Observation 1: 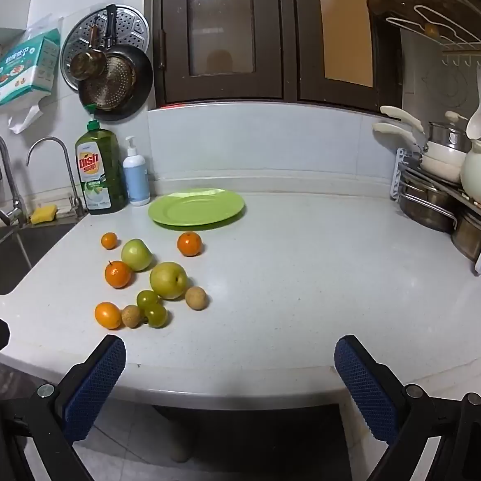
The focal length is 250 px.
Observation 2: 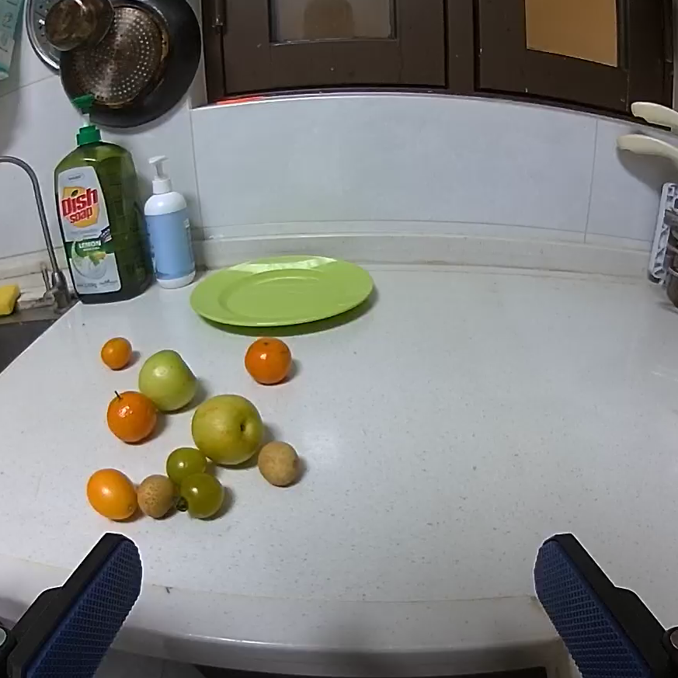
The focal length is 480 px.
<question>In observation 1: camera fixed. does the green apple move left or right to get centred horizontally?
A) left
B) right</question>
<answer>B</answer>
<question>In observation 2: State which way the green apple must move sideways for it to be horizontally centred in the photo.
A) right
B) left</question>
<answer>A</answer>
